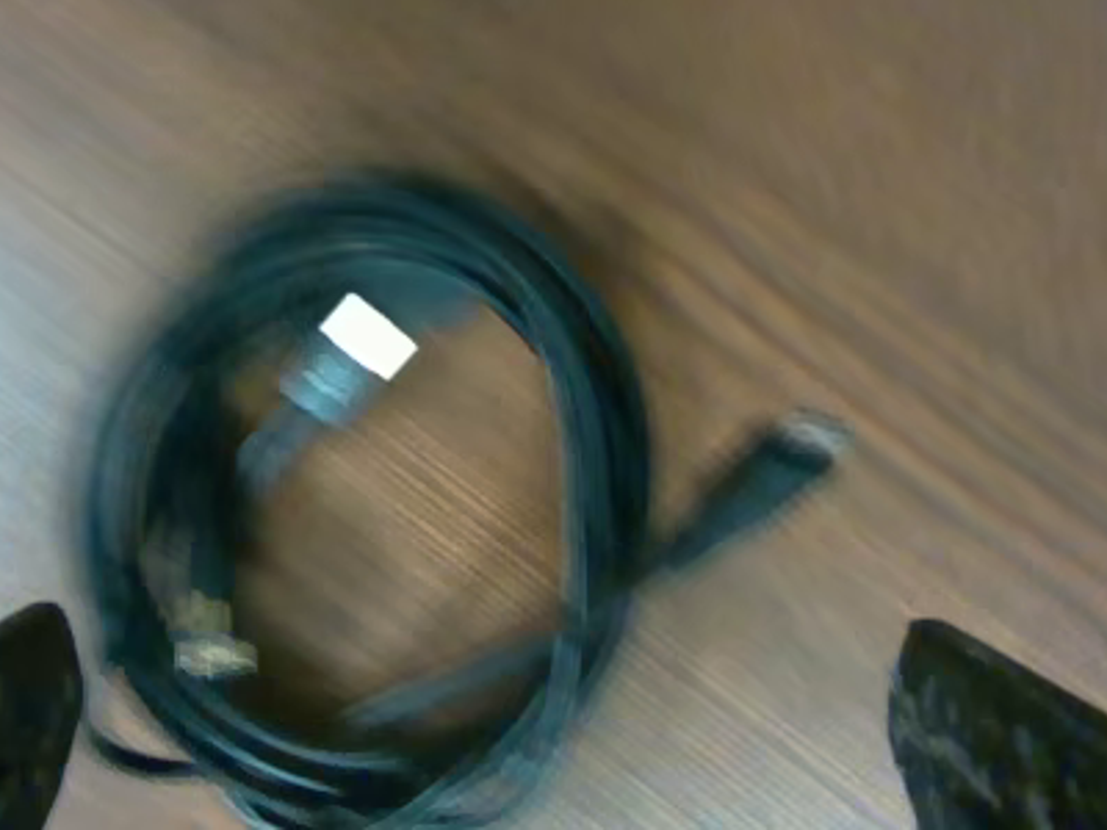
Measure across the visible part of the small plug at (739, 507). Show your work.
Real size ≈ 5.3 cm
Edges: (679, 568), (830, 417)
Size in pixels = √((830 − 679)² + (568 − 417)²) = 214 px
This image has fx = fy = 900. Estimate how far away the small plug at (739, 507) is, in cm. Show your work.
Distance = focal length × real size / size in pixels = 900 × 5.3 / 214 = 22.3 cm
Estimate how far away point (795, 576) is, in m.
0.22
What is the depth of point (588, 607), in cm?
21.1
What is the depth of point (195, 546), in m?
0.22
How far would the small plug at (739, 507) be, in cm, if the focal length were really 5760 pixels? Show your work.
Distance = focal length × real size / size in pixels = 5760 × 5.3 / 214 = 142.7 cm
